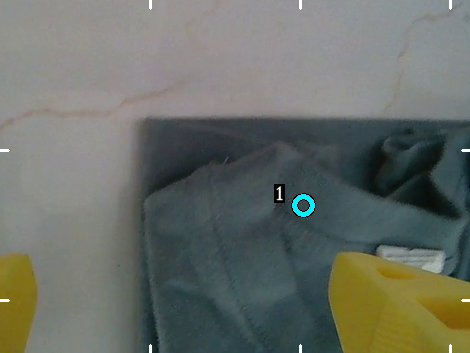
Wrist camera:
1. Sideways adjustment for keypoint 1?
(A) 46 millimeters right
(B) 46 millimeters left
(A) 46 millimeters right
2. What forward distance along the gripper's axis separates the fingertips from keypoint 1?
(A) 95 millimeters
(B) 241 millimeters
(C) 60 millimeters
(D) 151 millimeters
(C) 60 millimeters
